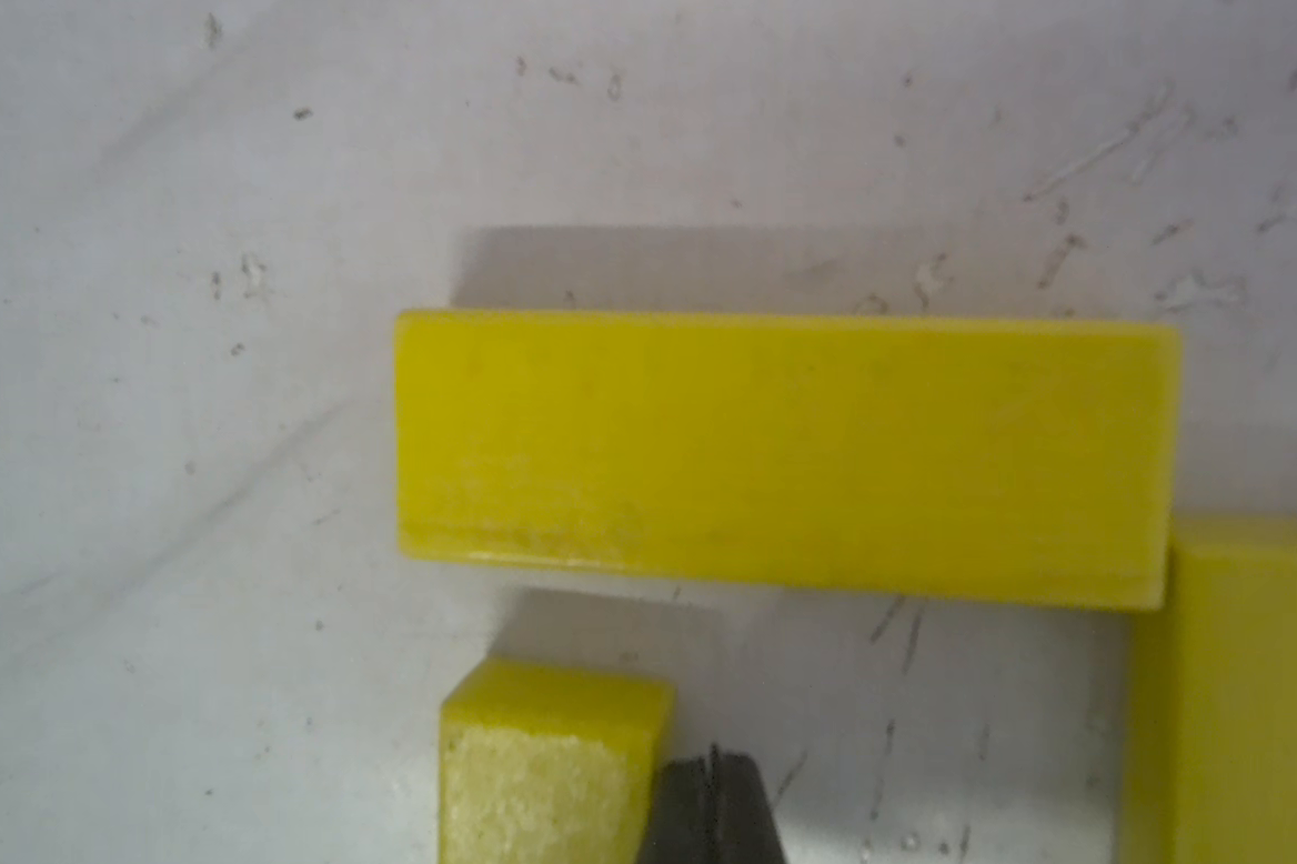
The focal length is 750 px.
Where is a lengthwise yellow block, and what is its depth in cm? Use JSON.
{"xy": [851, 453], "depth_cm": 8.4}
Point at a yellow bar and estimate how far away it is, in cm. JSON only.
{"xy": [548, 735], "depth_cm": 9.4}
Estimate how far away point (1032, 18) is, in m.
0.092
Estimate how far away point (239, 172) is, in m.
0.110
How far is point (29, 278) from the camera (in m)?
0.116
